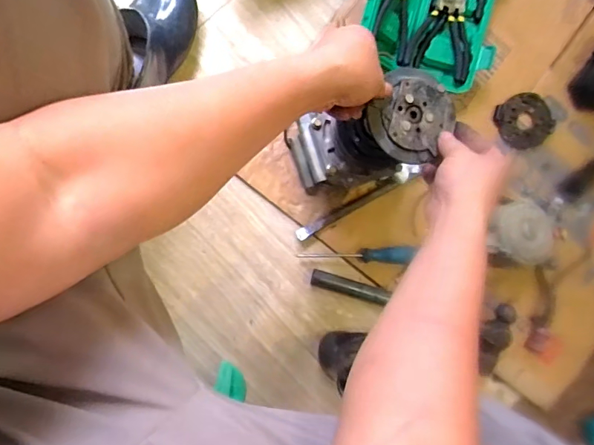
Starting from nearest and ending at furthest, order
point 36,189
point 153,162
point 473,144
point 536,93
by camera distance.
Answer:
point 36,189 → point 153,162 → point 473,144 → point 536,93

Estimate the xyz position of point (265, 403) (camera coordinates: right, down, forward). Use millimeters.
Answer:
(-49, 278, 710)

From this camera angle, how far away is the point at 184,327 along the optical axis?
697mm

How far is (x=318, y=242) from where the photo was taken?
28.72 inches

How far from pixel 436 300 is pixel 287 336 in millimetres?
398

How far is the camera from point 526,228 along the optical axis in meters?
0.701

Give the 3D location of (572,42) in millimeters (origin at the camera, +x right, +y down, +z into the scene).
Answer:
(460, -300, 770)

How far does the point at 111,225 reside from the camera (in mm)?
267

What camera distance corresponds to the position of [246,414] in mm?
361

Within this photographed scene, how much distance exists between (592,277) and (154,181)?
80.3 cm

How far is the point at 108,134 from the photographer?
0.839ft

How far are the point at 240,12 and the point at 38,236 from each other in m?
0.594

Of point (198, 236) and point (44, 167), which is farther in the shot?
point (198, 236)

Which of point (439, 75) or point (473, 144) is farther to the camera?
point (439, 75)

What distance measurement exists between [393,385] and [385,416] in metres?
0.023

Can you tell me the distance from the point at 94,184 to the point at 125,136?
32 millimetres

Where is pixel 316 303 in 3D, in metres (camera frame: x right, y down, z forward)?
(0.031, 0.129, 0.731)

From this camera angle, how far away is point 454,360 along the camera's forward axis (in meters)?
0.349

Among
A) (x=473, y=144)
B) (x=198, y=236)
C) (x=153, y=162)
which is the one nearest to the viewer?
(x=153, y=162)

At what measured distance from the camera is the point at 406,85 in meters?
0.497

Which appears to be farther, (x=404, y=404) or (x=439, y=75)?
(x=439, y=75)

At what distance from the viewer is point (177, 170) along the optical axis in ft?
0.949

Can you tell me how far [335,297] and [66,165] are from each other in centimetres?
53.8
